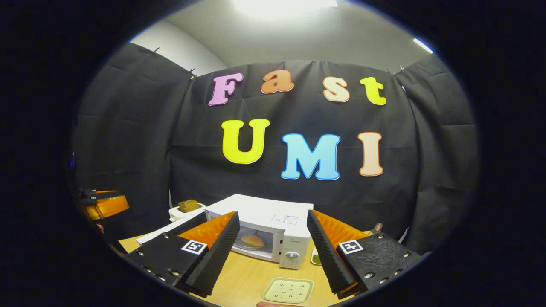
> i need the depth for pixel 309,61
~25.5 inches.
> Give me the direct distance from pixel 244,258 to pixel 342,139.
~30.1 inches.
> Could you estimate how far pixel 244,258 is from the camera?
~15.6 inches.
> Tell me how far into the scene pixel 189,96 sits, measured from the camera.
~33.6 inches.
> is the camera less than 22 inches away from pixel 183,197
No.
> Please give distance of pixel 283,162 from pixel 309,61.
~29.4 inches.
